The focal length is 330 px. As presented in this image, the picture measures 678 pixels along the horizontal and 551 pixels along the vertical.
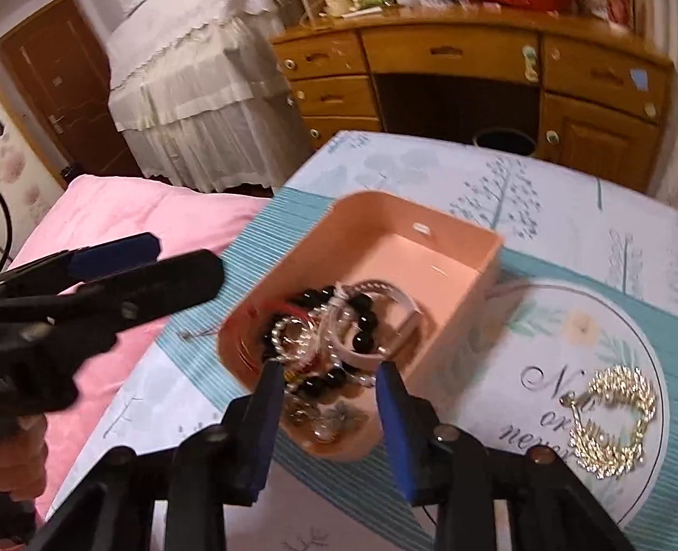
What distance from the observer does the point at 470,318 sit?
0.21m

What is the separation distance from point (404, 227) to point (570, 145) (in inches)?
29.00

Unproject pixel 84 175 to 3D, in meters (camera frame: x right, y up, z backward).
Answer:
(-1.397, 0.563, -1.365)

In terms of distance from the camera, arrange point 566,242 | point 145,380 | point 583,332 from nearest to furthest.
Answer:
point 583,332 → point 566,242 → point 145,380

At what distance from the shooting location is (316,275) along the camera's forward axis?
268 mm

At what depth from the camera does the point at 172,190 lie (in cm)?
78.2

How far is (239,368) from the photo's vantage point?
0.21 meters

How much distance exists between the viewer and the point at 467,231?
0.715 feet

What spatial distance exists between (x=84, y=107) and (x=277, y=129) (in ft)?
8.39

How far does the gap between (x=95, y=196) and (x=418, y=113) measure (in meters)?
1.27

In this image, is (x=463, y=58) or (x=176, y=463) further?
(x=463, y=58)

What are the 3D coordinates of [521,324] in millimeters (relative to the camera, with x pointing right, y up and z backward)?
(129, -34, -206)

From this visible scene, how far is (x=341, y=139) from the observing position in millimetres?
421

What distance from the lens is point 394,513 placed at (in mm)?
157

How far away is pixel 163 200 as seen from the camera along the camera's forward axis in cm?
75.4

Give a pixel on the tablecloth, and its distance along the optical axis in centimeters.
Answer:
(598, 215), 23.7 centimeters

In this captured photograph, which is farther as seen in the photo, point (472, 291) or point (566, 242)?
point (566, 242)

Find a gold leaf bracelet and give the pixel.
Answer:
[615,423]

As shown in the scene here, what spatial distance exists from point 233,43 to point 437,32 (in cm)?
71.2
